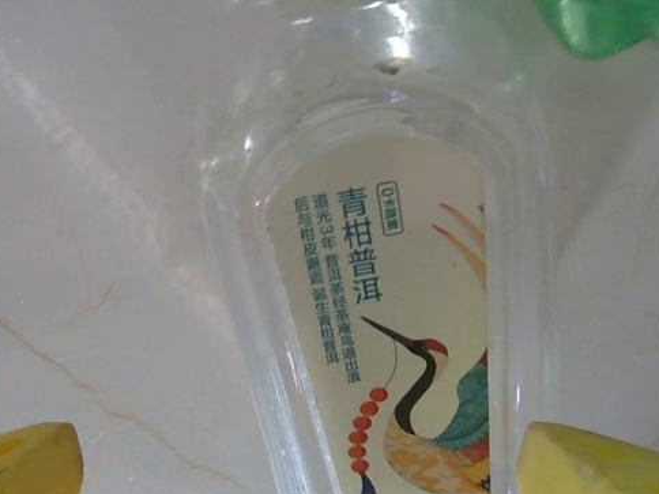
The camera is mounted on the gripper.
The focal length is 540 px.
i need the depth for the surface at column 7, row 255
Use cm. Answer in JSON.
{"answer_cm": 14.0}
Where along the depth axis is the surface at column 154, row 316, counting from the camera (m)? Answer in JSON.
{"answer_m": 0.147}
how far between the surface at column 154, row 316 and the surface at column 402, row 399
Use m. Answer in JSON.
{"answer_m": 0.083}
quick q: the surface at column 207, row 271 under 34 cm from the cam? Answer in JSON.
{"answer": true}
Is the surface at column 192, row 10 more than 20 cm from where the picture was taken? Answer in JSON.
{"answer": false}
